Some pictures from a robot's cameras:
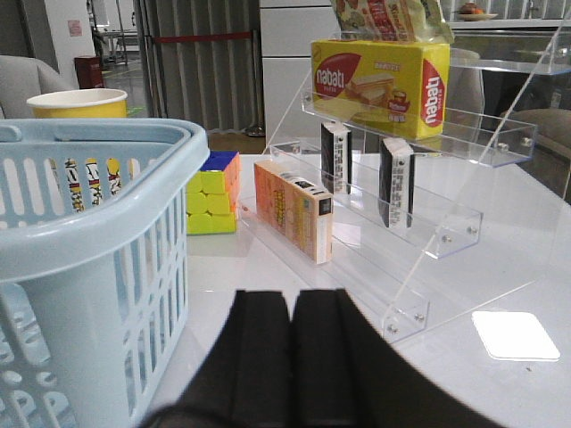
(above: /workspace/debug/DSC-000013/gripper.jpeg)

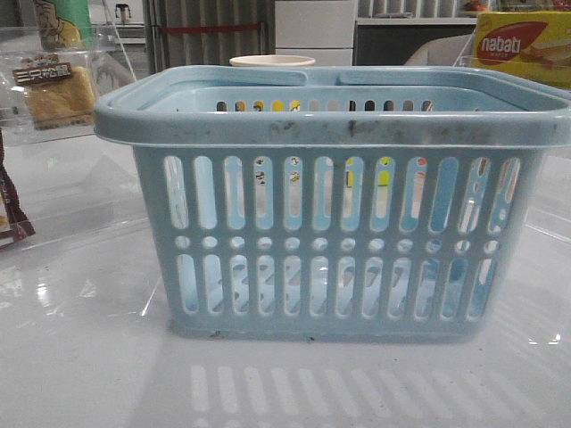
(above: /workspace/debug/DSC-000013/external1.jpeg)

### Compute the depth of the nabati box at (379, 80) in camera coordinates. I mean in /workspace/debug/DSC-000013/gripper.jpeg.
I'd estimate 472mm.

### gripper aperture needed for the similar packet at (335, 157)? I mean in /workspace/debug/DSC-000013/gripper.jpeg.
I'd estimate 35mm.

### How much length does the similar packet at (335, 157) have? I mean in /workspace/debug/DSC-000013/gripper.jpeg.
Estimated 79mm.

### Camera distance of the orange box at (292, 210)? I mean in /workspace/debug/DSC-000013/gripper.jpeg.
Looks like 517mm.

